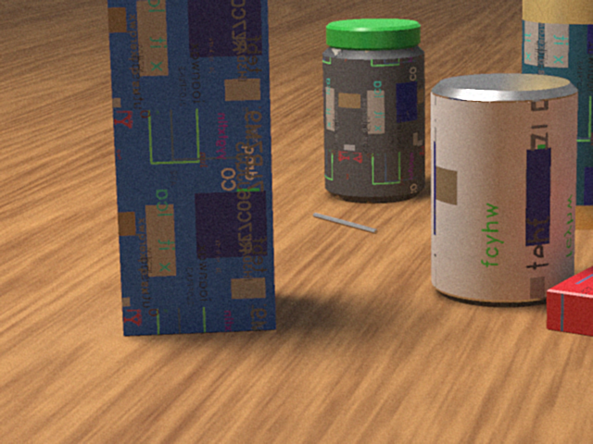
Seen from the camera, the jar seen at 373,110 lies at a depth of 1014 mm.
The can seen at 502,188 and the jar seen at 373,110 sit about 256 mm from each other.
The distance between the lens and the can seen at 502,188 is 770 mm.
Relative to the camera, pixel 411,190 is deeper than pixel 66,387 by 355 mm.
